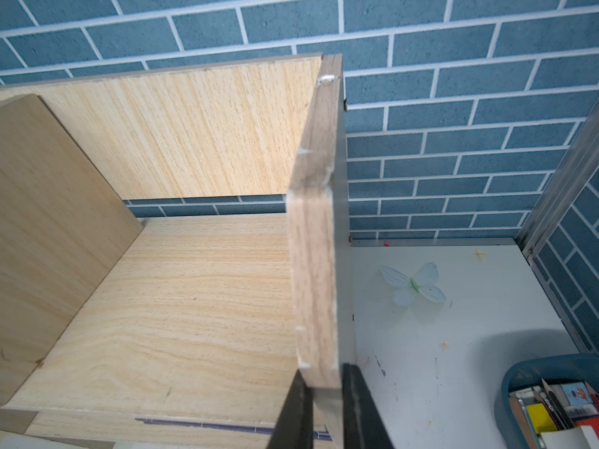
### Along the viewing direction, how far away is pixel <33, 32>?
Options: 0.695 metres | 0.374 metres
0.374 metres

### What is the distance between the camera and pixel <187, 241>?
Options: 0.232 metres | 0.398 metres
0.232 metres

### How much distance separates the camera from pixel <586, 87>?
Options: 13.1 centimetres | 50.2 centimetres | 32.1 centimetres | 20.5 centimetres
32.1 centimetres

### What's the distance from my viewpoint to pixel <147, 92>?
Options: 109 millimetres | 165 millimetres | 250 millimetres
165 millimetres

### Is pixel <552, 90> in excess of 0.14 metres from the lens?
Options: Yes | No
Yes

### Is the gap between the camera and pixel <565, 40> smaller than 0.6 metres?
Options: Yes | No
Yes

